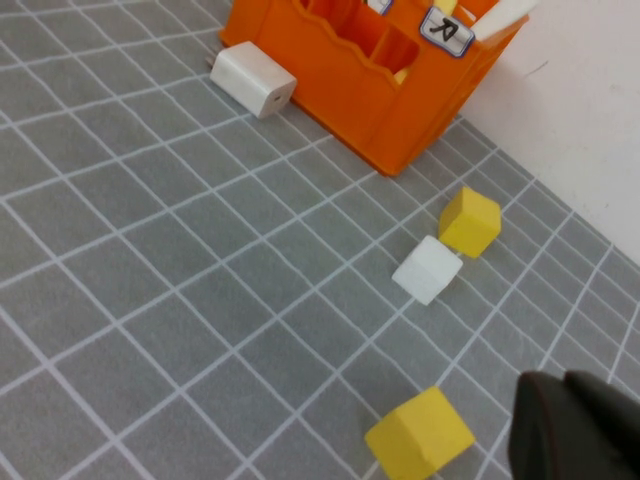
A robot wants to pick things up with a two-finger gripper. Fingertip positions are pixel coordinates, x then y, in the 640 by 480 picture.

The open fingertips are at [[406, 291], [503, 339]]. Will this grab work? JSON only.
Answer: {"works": false, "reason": "slips"}

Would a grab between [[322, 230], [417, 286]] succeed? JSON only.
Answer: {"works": false, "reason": "finger_hits_object"}

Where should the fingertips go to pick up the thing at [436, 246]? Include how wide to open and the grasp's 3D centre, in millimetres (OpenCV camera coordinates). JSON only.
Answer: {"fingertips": [[391, 251], [452, 301]], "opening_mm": 55, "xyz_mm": [73, 16, 428]}

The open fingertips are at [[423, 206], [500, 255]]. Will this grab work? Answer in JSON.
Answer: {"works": true}

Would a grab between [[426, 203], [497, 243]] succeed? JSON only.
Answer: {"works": true}

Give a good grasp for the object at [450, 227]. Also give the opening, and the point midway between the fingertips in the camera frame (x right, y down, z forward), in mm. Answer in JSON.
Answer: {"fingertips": [[431, 214], [492, 245]], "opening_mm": 57, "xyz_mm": [115, -20, 485]}

